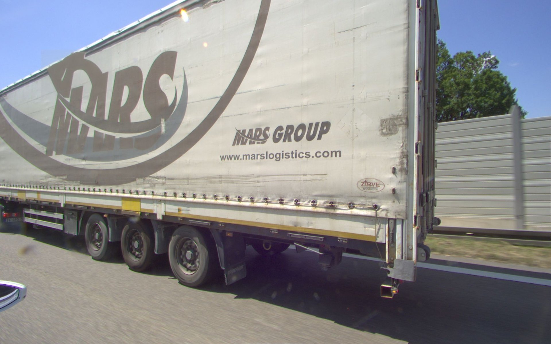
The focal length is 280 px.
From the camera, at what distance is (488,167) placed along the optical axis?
723 cm

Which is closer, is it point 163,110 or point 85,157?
point 163,110

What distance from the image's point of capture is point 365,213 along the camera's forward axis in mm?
2602

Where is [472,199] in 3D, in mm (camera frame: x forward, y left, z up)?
(7438, -5184, -572)

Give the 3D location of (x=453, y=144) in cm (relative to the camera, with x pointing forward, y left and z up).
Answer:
(221, -139, 25)

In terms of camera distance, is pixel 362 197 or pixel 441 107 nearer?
pixel 441 107

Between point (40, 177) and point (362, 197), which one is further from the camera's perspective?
point (40, 177)

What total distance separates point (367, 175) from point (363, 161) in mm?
126

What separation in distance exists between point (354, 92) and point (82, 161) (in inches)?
212

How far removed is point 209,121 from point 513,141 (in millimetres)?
7457

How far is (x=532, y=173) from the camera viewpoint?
676cm

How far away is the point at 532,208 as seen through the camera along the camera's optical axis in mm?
6817

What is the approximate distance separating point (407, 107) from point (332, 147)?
742mm

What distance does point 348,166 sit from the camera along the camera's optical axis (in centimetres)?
271

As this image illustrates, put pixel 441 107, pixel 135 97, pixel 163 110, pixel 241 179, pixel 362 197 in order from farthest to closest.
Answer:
pixel 135 97 > pixel 163 110 > pixel 241 179 > pixel 362 197 > pixel 441 107

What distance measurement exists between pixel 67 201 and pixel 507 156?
401 inches

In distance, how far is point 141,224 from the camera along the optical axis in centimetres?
456

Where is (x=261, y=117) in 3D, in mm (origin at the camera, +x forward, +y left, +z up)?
(3245, 172, 664)

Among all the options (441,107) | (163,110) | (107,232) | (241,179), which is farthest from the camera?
(107,232)

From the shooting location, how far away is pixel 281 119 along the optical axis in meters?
3.08

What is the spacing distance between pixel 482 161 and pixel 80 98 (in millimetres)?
9475

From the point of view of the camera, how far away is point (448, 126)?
2.31 metres

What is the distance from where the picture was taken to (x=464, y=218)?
739cm
